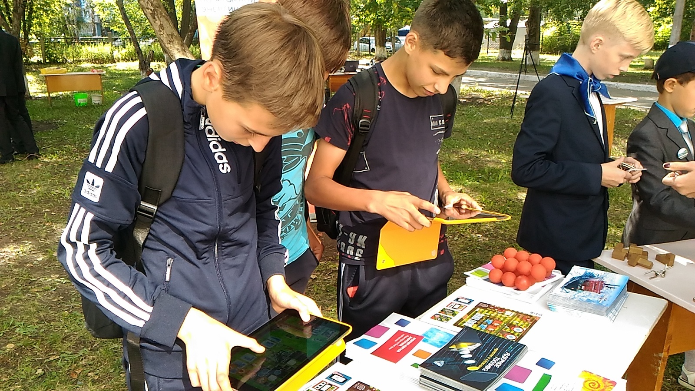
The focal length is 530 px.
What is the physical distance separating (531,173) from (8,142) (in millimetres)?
6817

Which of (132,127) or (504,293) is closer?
(132,127)

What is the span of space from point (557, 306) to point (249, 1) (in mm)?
1786

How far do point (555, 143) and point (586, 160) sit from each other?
6.2 inches

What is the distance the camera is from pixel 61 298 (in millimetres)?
3504

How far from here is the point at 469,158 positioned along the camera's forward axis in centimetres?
677

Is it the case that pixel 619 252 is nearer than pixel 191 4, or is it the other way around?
pixel 619 252

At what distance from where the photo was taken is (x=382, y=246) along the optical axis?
1.76 m

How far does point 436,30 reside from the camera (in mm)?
1696

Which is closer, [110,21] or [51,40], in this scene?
[51,40]

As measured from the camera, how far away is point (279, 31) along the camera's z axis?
1055 millimetres

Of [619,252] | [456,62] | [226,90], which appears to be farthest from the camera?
[619,252]

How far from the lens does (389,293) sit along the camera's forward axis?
188 centimetres

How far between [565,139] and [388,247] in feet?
3.10

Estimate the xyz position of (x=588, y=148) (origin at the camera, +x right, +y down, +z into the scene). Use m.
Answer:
(0.99, -0.19, 2.18)

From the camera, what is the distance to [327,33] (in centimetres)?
154

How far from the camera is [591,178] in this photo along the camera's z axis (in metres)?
2.09

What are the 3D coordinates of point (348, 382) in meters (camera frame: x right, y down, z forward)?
(0.00, 0.46, 1.32)

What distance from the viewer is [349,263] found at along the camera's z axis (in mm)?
1909

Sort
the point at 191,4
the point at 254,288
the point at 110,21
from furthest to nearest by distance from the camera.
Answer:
the point at 110,21
the point at 191,4
the point at 254,288

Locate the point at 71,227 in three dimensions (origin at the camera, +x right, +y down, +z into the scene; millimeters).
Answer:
(-548, 64, 1059)

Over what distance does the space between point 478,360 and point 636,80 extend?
49.7ft

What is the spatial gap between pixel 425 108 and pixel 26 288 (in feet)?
10.4
